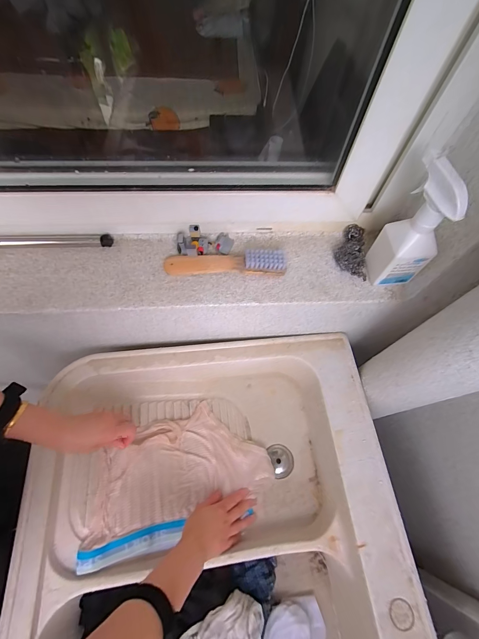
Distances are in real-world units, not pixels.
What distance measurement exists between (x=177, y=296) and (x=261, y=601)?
565mm

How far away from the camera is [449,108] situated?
1.175ft

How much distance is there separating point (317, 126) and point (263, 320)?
0.70 m

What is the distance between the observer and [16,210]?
42.7 cm

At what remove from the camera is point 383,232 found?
44.8cm

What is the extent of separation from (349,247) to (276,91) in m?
1.16

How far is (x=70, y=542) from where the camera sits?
45.9 cm

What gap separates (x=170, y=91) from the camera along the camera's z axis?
4.339 feet

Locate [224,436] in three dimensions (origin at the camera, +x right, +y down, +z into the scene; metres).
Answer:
(-0.032, 0.241, 0.596)

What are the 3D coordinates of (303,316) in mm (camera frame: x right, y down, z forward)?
(119, -6, 538)

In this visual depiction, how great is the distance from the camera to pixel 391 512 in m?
0.47

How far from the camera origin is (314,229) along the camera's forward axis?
52.9 cm

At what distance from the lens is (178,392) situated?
61.5cm

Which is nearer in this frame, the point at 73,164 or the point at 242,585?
the point at 73,164

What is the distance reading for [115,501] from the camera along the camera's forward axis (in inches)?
19.52

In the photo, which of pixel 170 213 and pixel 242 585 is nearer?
pixel 170 213

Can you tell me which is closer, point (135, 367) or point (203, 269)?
point (203, 269)

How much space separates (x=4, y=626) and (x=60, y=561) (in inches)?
3.13

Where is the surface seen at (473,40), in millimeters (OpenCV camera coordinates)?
(242, -289, 298)

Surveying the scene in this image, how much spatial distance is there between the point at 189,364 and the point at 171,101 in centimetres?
134.6

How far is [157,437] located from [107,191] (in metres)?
0.43
